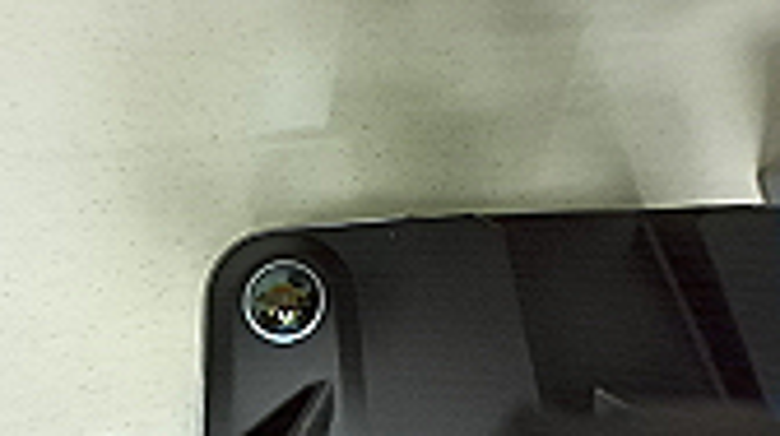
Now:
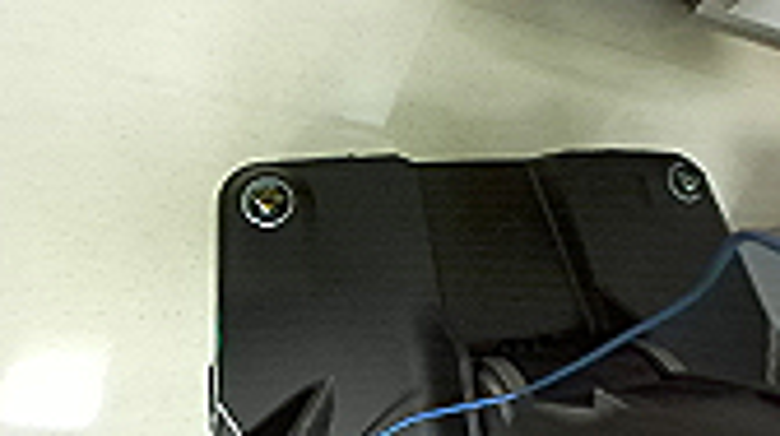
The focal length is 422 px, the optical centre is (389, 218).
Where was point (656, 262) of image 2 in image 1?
out of view
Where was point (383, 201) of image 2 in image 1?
[459, 290]
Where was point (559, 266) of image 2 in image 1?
[704, 379]
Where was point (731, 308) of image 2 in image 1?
out of view
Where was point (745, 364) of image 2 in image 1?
out of view
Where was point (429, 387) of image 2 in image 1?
out of view
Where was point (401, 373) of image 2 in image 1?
out of view
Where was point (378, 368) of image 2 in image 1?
out of view
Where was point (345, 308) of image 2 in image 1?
out of view
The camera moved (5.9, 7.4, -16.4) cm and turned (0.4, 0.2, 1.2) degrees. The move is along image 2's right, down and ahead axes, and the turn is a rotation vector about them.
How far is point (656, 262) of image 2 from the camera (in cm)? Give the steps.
In image 1: out of view, so can't triangulate
Depth ≈ 51.7 cm
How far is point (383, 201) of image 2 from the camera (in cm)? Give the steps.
In image 1: (459, 290)
Lens distortion: small
Without the rotation = (459, 290) rotated by (-0.4, -0.2, -1.2) degrees = (459, 292)
Disparity in y = 292 - 201 = 91 px
Pixels from centre = 292 - 218 = 74 px
Depth = (focal length × move down - pixels from centre × move ahead) / disparity = (422 × 7.4 - 74 × (-16.4)) / 91 = (3122.8 - (-1213.6)) / 91 = 4336.4 / 91 = 47.7 cm
